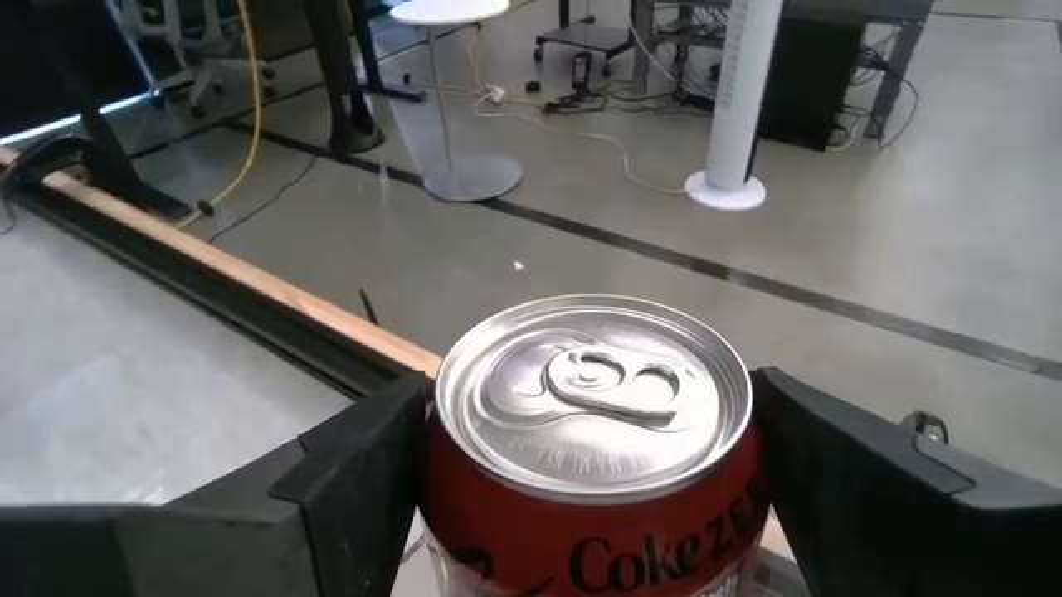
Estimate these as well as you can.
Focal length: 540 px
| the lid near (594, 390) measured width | 5 cm |
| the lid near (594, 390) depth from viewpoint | 8 cm |
